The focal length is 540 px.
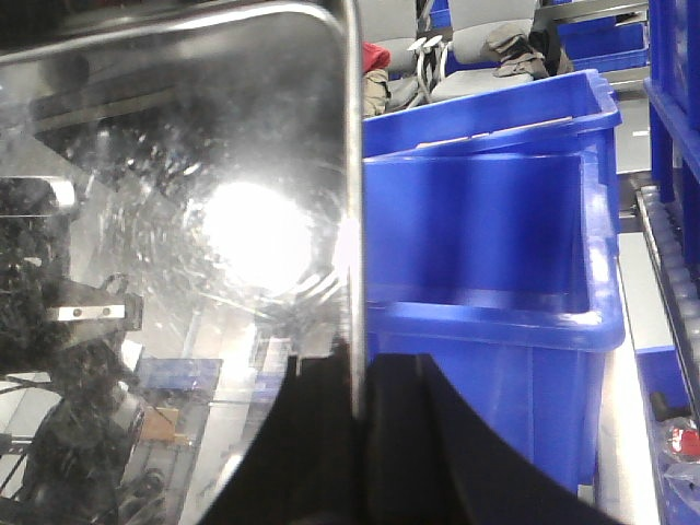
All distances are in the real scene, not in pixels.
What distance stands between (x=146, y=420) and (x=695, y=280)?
2.027ft

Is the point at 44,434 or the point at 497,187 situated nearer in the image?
the point at 44,434

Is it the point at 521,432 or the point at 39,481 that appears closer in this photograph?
the point at 39,481

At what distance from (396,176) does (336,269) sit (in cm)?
52.9

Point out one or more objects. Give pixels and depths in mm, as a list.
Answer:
- silver tray (197, 219): 172 mm

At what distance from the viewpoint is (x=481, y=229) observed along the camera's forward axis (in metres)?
0.671

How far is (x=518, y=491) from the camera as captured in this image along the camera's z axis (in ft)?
0.239

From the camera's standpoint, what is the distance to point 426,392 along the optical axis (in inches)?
4.15

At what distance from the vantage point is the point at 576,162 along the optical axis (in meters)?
0.566

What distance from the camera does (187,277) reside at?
0.171 m

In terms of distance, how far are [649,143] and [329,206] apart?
29.21 inches

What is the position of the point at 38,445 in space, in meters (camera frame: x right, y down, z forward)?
(-0.120, 0.077, 0.208)

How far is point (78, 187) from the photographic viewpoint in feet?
0.675

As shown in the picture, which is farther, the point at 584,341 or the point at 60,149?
the point at 584,341

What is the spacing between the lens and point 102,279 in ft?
0.621

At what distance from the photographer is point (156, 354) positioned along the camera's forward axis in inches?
6.97

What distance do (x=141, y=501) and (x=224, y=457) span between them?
0.136ft

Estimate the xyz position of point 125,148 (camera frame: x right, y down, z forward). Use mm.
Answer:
(-80, -35, 192)
